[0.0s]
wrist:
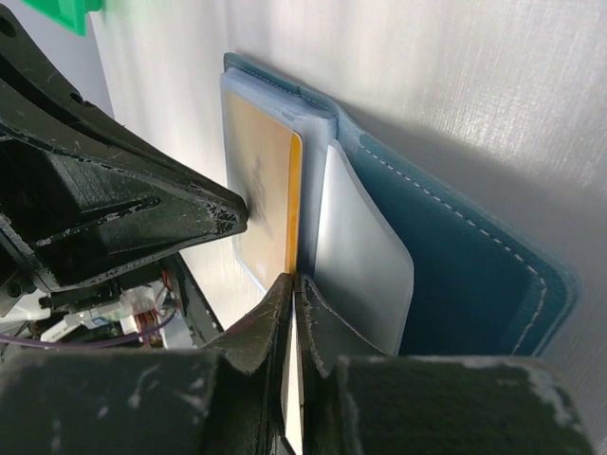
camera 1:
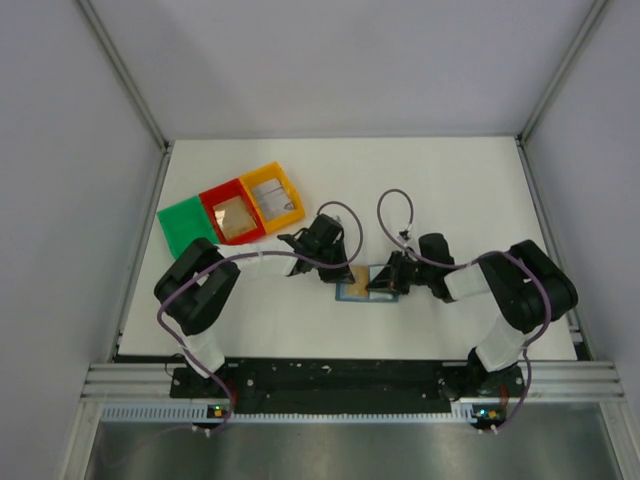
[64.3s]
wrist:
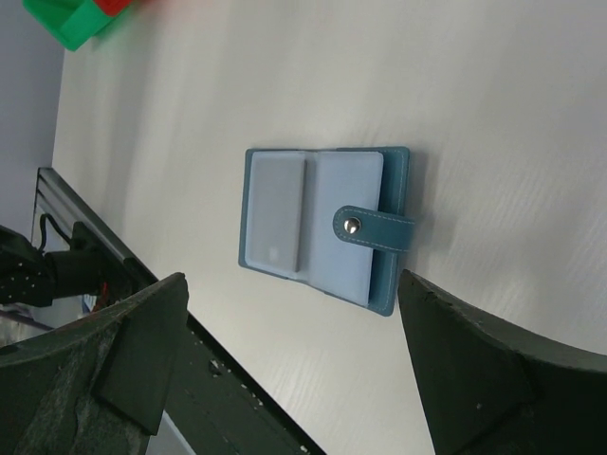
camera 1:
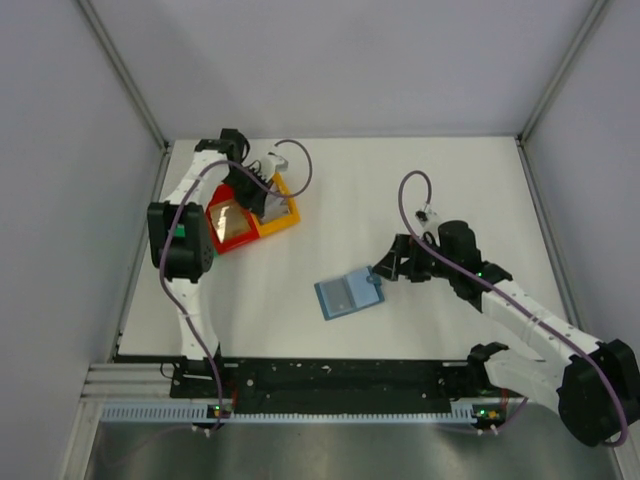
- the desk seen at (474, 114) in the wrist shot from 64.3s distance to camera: 8.2 in
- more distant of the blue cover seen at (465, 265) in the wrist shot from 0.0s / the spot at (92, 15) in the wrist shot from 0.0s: The spot at (92, 15) in the wrist shot from 0.0s
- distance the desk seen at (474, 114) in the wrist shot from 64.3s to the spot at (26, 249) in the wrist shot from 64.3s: 19.3 in
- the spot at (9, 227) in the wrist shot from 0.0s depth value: 5.2 in
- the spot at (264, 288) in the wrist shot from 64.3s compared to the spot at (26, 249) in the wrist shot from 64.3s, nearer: The spot at (264, 288) in the wrist shot from 64.3s
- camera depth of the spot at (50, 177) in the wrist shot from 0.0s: 5.4 in
